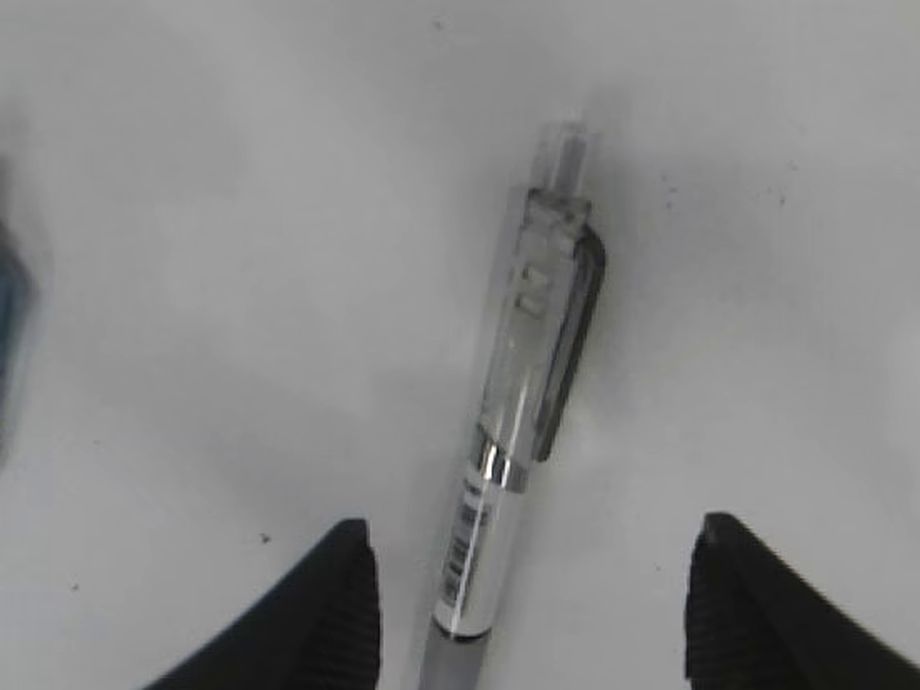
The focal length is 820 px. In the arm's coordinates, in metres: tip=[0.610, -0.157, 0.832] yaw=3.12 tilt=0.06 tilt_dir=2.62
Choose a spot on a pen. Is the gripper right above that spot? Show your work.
Pen: at (557, 257)
Going straight down, the gripper lands at: (517, 443)
Offset right in the image: about 0.006 m
Offset up in the image: about 0.033 m
Image right, in the arm's axes = (cos(yaw), sin(yaw)) = (cos(3.12), sin(3.12)) = (-1.000, 0.022)
Image up, in the arm's axes = (-sin(yaw), cos(yaw)) = (-0.022, -1.000)
Move = offset right * image right + offset up * image up = 0.006 * (-1.000, 0.022) + 0.033 * (-0.022, -1.000) = (-0.007, -0.033) m
Goal = tip + move = (0.610, -0.157) + (-0.007, -0.033) = (0.603, -0.190) m
Distance to move = sqrt((-0.007)^2 + (-0.033)^2) = 0.034 m
Lined up (within 0.02 m)? 0.034 >= 0.02, so no
